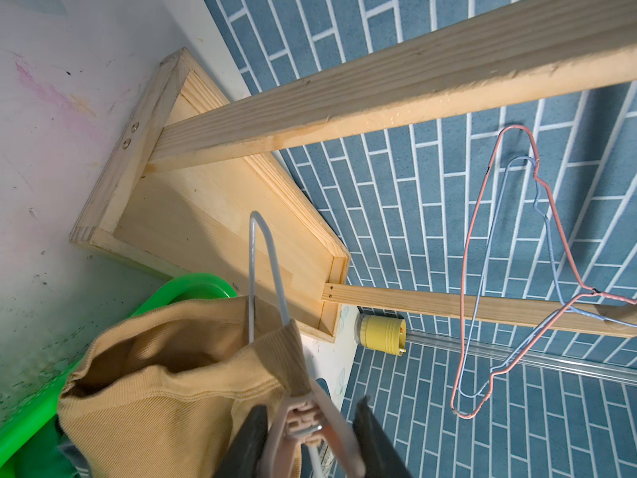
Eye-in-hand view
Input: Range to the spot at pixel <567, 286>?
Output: The depth is 58.4 cm.
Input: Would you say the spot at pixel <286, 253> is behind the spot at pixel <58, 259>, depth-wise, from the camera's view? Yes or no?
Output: Yes.
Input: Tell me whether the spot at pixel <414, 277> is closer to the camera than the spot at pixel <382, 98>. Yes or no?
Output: No.
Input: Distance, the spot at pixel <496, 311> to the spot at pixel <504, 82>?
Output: ~52.6 cm
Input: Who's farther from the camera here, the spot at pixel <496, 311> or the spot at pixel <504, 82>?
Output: The more distant is the spot at pixel <496, 311>.
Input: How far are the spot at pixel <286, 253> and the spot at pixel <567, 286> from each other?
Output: Around 60.4 cm.
